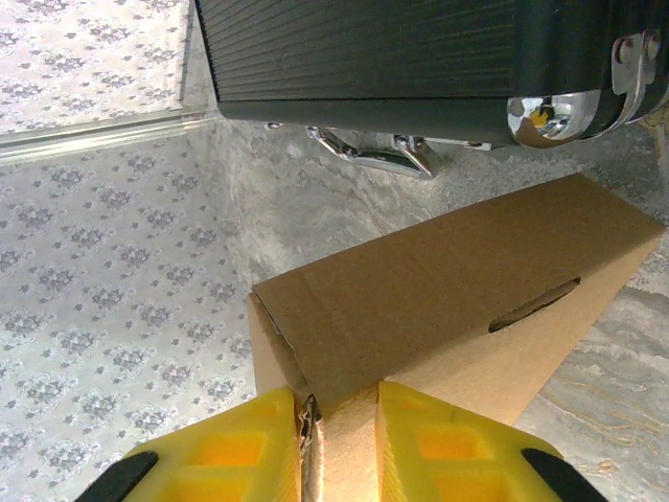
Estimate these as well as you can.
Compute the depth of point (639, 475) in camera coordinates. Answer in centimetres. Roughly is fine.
18

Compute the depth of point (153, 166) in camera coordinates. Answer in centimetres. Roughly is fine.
80

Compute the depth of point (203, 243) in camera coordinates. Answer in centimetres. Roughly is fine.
81

